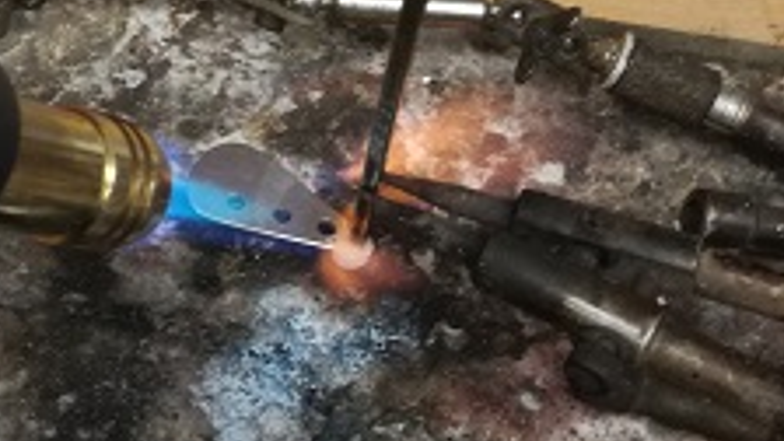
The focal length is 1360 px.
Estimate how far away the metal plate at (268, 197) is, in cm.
26.7
